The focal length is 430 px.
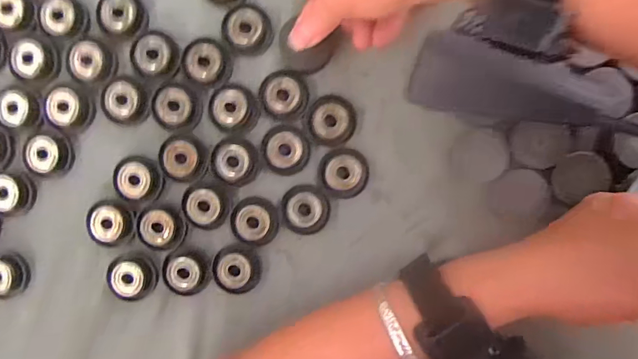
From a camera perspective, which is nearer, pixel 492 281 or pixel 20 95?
pixel 492 281

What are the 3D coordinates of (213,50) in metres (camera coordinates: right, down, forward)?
(-0.067, -0.082, 0.280)

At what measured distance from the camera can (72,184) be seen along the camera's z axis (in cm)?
29.7

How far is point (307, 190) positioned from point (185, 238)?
88mm

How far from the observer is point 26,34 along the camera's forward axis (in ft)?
0.952

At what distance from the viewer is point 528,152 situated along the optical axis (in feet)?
0.845

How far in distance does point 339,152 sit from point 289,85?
5.3 centimetres

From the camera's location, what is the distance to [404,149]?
0.281 m

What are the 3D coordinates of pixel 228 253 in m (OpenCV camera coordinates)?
(-0.060, 0.049, 0.285)

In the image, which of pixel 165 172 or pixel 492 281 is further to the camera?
pixel 165 172

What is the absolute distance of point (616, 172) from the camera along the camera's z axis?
0.827 feet

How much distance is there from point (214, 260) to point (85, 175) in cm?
10.7

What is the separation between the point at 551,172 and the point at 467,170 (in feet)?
0.157

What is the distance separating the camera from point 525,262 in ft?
0.719

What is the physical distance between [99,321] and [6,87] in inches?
6.61

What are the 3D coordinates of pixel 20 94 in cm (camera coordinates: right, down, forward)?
(-19.7, -5.6, 29.0)

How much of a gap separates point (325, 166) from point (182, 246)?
0.356 feet

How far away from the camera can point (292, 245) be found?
0.931 ft

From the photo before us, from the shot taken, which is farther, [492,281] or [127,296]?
[127,296]

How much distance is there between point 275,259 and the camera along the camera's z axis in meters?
0.284

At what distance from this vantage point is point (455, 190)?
0.905 ft
